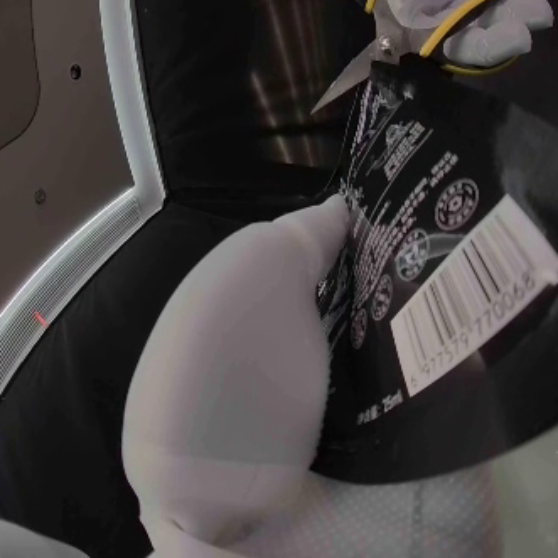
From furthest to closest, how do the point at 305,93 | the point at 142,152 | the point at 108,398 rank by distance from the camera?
1. the point at 142,152
2. the point at 305,93
3. the point at 108,398

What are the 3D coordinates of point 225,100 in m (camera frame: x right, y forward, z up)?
(-0.285, 1.018, 0.721)

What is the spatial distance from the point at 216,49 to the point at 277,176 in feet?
2.005

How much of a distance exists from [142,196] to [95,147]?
417 mm

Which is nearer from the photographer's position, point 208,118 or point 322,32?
point 322,32

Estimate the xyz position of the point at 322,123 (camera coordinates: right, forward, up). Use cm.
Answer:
(19.3, 93.5, 56.2)

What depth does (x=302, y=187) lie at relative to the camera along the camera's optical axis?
3.805 ft

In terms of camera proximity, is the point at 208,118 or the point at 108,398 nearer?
the point at 108,398

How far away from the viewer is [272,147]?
3.569 feet

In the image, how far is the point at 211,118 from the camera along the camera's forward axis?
1.101 metres

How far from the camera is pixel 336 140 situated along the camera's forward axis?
37.47 inches

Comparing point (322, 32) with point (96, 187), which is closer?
point (322, 32)

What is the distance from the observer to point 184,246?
3.833 ft

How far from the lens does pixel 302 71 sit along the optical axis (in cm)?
83.4

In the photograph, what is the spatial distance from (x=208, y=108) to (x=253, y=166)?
0.358 metres

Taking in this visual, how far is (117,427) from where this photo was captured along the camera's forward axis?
23.18 inches

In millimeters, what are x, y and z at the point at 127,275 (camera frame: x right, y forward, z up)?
(-804, 1078, 5)

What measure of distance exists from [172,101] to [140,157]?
365 millimetres

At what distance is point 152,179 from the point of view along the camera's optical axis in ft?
4.521

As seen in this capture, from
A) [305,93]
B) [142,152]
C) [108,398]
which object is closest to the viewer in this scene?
[108,398]

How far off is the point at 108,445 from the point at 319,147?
1.258 m

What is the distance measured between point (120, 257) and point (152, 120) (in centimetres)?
71.1

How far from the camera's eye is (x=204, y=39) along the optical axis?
861mm
